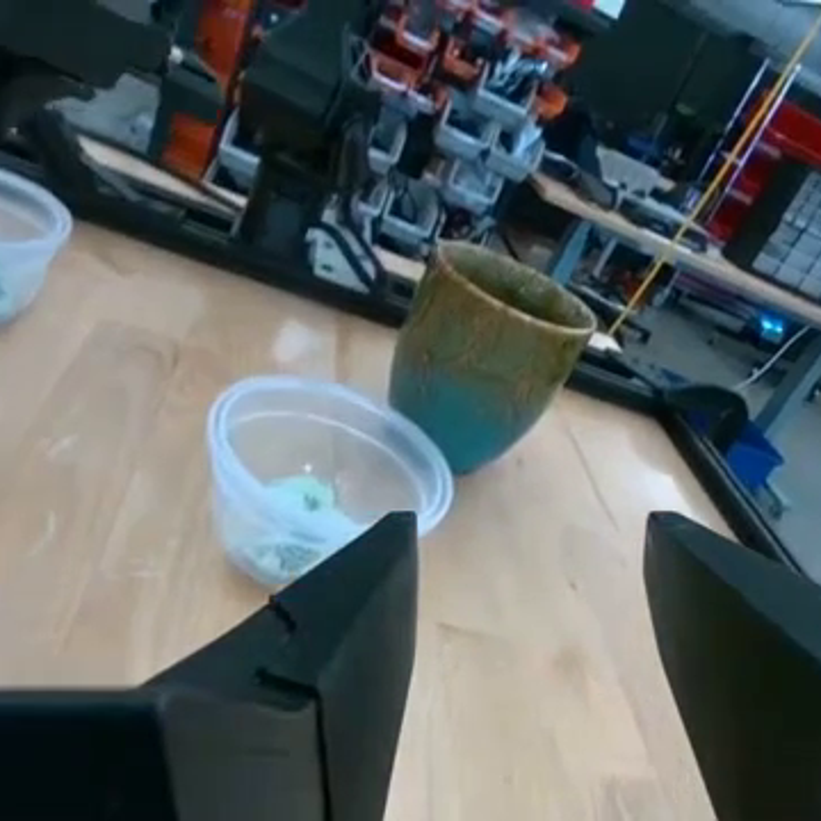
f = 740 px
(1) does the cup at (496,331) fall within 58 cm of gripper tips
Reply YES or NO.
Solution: YES
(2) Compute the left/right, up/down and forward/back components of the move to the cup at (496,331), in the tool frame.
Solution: 0.8 cm right, 3.6 cm down, 26.7 cm forward
